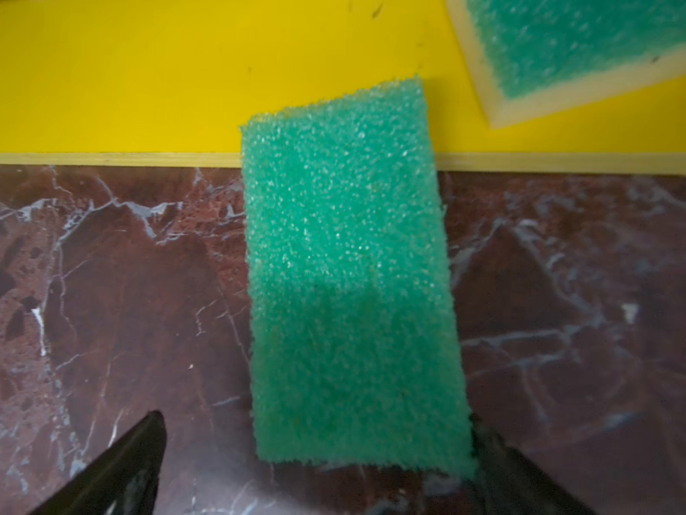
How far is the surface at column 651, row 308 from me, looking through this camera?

111 mm.

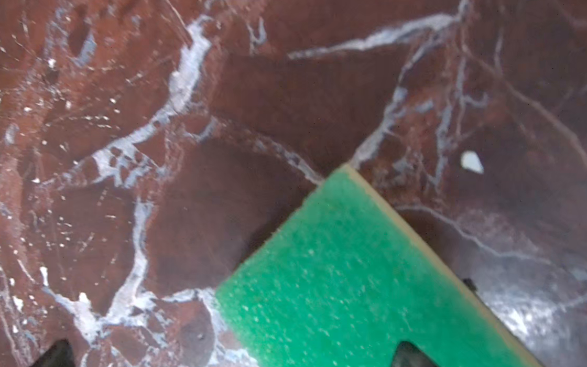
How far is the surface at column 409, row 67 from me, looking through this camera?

134 mm.

